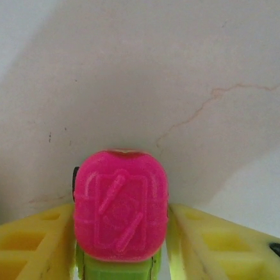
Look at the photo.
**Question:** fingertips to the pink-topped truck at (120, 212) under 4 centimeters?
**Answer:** yes

